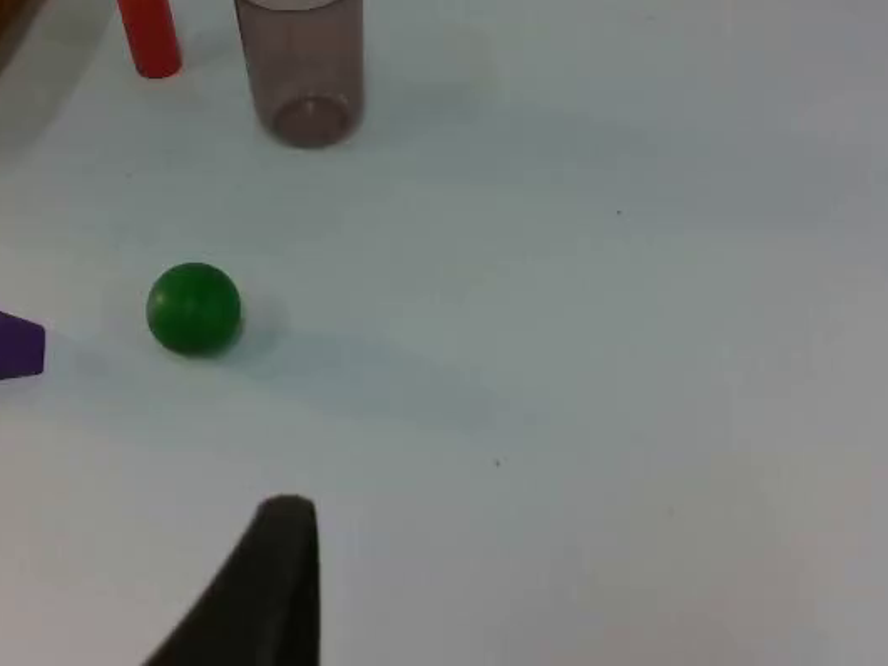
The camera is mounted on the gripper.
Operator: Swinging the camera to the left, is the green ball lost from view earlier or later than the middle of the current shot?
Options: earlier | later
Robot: later
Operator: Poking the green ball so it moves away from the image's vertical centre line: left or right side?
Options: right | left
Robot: right
